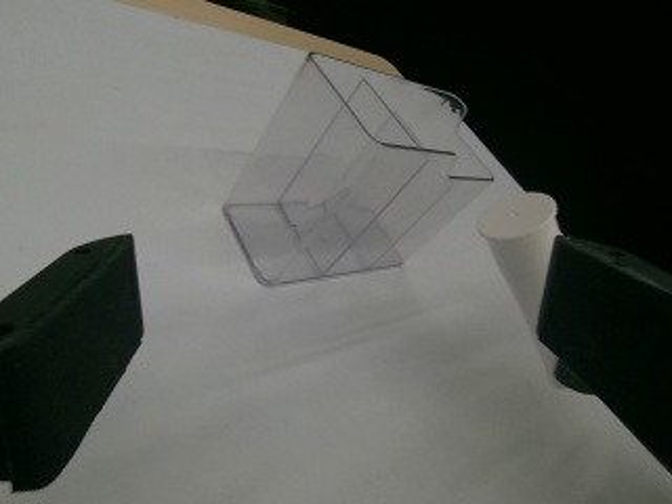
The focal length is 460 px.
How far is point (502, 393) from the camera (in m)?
0.296
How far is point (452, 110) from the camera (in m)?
0.286
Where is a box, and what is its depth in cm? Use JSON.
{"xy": [349, 198], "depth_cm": 21.1}
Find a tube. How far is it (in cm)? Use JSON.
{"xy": [523, 242], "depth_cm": 16.1}
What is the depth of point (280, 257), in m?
0.246
